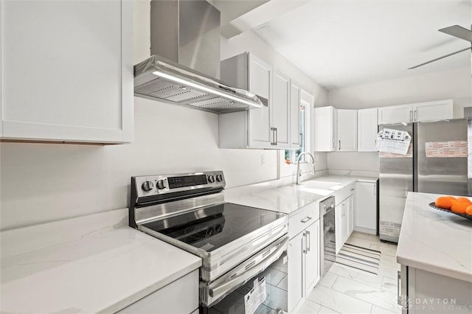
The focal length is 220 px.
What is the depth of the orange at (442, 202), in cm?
126.2
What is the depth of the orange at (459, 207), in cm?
117.7
